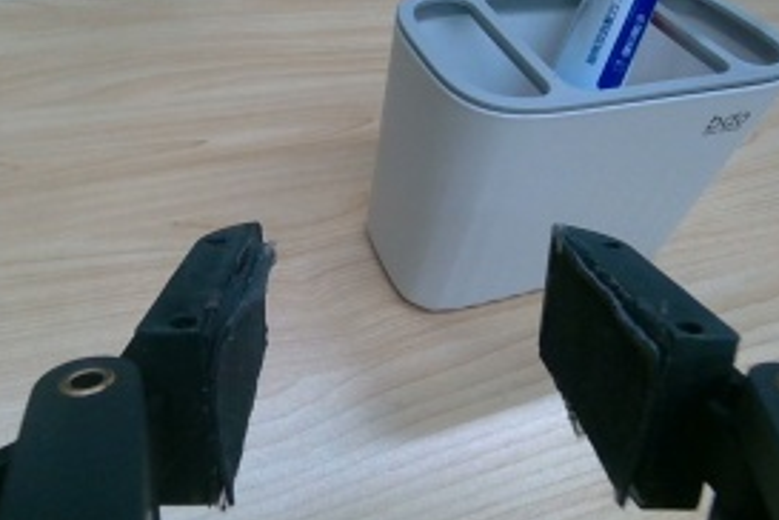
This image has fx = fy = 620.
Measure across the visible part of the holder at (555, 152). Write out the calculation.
Actual size ≈ 14.3 cm
Edges: (380, 147), (740, 147)
Apparent size = 740 − 380 = 360 px
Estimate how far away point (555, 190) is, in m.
0.225
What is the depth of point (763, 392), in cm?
6.4
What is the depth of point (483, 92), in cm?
19.1
